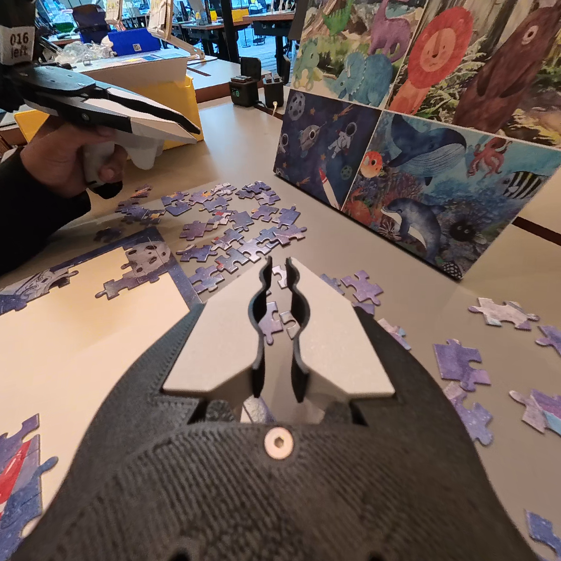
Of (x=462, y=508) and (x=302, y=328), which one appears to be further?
(x=302, y=328)

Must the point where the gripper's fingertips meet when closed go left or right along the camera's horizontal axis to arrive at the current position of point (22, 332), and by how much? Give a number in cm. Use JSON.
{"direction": "left", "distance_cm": 24.6}

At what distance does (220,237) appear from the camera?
11.56 inches

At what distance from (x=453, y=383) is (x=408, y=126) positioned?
9.09 inches

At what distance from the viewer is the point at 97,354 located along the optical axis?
204 millimetres

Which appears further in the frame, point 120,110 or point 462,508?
point 120,110

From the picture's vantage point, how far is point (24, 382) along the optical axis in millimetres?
193

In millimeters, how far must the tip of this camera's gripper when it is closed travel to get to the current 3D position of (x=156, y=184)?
351

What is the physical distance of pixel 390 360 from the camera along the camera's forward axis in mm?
72

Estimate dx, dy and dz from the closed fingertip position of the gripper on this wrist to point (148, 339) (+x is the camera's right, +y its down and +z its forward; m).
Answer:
(-0.118, 0.067, 0.057)

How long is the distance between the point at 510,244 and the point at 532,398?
16.9cm

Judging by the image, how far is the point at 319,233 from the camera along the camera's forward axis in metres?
0.29

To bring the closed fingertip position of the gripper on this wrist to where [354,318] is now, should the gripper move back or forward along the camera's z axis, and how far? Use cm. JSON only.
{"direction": "back", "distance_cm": 6.5}

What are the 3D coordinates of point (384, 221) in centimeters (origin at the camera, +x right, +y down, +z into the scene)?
(11.7, -6.7, 26.6)

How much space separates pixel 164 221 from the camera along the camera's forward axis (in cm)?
32.6

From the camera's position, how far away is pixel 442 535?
0.04 meters

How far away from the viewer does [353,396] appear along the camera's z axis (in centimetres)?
6.3

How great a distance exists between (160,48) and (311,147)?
2.01m

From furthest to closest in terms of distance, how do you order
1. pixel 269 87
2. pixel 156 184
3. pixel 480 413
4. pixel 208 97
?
pixel 208 97 → pixel 269 87 → pixel 156 184 → pixel 480 413

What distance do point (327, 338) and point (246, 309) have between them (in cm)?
3.3

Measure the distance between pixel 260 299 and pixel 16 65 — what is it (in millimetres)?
340

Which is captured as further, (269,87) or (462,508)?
(269,87)

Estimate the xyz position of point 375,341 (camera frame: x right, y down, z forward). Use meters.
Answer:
(0.032, 0.020, 0.079)

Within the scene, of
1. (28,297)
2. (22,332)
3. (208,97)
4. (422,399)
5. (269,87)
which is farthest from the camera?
(208,97)

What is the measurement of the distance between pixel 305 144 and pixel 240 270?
20.3cm

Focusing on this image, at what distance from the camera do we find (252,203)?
34.0 centimetres

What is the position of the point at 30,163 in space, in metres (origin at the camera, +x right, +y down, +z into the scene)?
(-0.268, -0.125, 0.252)
